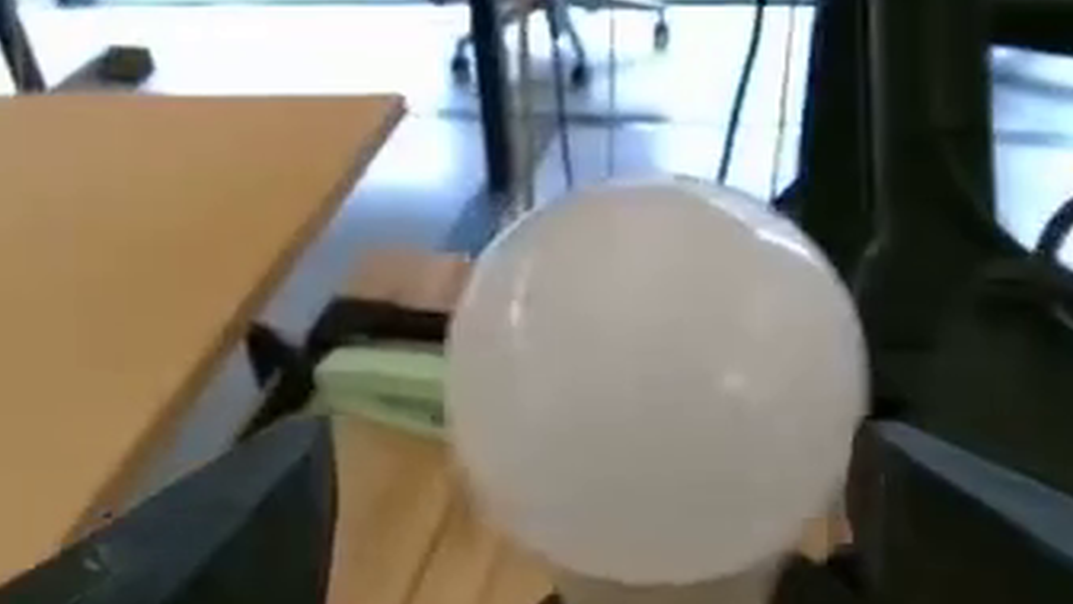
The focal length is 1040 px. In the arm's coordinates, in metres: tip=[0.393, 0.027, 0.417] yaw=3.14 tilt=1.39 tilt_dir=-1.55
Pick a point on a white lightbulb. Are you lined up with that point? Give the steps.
White lightbulb: pixel (656, 349)
Going straight down, the gripper lands: below the image
Gap right in the image ≈ 0.013 m
Gap up in the image ≈ 0.030 m
Image right, in the arm's axes = (cos(yaw), sin(yaw)) = (cos(3.14), sin(3.14)) = (-1.000, 0.002)
Image up, in the arm's axes = (-sin(yaw), cos(yaw)) = (-0.002, -1.000)
Move = gap right × image right + gap up × image up = 0.013 × (-1.000, 0.002) + 0.030 × (-0.002, -1.000) = (-0.013, -0.030) m
Target = tip + move = (0.393, 0.027) + (-0.013, -0.030) = (0.380, -0.003) m
Length of the move = √((-0.013)² + (-0.030)²) = 0.033 m
Lined up (within 0.02 m)? 0.033 ≥ 0.02, so no
